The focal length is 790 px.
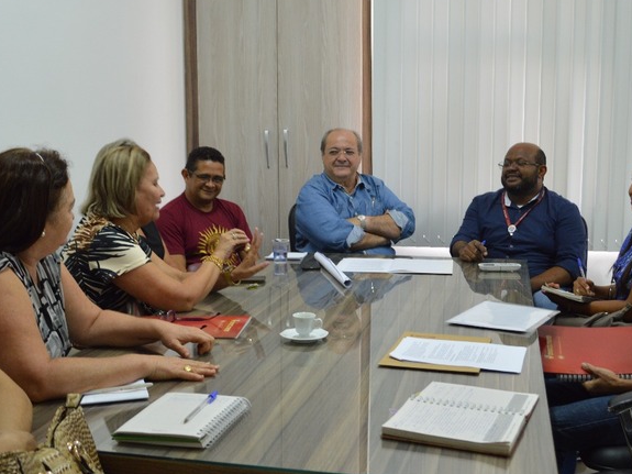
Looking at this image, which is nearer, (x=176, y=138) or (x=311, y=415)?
(x=311, y=415)

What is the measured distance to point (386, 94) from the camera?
496cm

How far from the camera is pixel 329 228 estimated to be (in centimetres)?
401

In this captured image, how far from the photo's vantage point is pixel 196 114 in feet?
16.8

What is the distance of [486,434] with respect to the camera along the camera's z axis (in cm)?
136

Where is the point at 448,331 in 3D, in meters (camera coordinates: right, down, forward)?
(0.38, 0.27, 2.25)

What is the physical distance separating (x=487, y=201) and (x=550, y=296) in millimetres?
912

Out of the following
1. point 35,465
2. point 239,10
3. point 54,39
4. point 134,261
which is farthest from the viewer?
point 239,10

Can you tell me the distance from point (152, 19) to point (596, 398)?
3.49 metres

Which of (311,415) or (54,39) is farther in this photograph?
(54,39)

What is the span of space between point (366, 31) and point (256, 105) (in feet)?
2.68

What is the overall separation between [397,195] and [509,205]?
1113 mm

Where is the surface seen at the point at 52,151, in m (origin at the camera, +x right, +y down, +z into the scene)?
(-0.67, -0.22, 2.02)

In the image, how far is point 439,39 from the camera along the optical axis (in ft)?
16.0

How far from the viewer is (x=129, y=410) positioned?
62.3 inches

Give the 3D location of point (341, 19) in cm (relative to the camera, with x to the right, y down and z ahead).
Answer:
(16, -133, 487)

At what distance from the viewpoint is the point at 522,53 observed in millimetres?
4785

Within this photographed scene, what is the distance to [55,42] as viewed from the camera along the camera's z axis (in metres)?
3.67

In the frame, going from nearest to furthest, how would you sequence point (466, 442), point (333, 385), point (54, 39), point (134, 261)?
point (466, 442) → point (333, 385) → point (134, 261) → point (54, 39)

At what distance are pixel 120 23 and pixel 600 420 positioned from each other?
330 cm

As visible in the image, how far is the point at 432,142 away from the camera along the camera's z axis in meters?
4.95

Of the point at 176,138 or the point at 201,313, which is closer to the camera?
the point at 201,313

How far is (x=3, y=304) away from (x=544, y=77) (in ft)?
12.7
